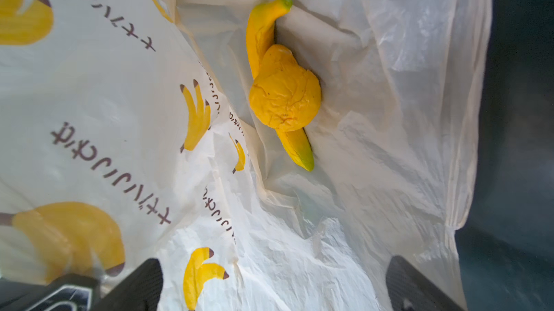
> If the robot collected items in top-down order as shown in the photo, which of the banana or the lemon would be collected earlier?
the banana
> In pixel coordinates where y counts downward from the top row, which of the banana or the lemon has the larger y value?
the lemon
